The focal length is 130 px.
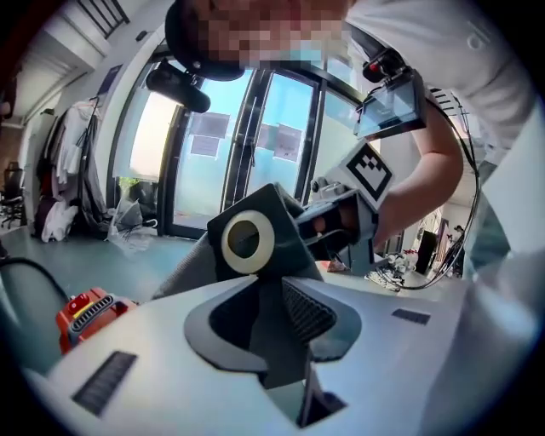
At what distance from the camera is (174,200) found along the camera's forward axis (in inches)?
49.19

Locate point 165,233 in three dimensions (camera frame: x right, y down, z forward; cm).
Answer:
(-128.7, 20.6, 130.5)

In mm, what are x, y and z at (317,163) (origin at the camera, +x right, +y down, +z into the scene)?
(559, -664, 1478)

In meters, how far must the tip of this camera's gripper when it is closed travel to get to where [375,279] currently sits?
1.845

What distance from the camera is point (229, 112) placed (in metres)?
1.146

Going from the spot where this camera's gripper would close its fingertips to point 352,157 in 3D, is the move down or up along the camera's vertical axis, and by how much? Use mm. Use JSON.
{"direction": "up", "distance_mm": 120}

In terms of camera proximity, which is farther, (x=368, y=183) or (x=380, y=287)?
(x=380, y=287)

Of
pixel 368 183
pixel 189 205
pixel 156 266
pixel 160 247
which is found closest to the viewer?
pixel 368 183

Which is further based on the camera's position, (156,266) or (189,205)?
(189,205)

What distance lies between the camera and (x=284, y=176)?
4.683 feet

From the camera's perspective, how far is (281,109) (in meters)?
1.246

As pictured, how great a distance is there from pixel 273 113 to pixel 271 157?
1.765 ft

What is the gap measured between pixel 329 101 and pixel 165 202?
2475 mm

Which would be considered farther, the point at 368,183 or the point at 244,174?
the point at 244,174

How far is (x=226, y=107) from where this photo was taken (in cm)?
112.6

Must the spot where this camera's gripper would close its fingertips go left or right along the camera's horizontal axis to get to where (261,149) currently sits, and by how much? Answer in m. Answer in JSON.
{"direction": "left", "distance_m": 0.125}

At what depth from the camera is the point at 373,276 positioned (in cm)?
127.5

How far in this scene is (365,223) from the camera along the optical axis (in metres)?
0.121

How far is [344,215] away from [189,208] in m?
1.551

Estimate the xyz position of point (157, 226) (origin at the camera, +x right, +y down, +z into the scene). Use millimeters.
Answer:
(-1350, 120, 1228)

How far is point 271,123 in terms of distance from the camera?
1.268 metres

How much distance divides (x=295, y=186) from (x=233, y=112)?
3.571ft

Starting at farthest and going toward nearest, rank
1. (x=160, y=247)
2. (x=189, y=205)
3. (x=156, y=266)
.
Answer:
1. (x=189, y=205)
2. (x=160, y=247)
3. (x=156, y=266)

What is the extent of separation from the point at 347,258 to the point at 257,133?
4.868 ft

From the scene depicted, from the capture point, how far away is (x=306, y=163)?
4.544 ft

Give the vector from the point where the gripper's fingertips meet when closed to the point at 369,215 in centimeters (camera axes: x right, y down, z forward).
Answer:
(9.8, -5.5, 1.2)

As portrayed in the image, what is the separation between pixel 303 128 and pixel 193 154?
1.284 meters
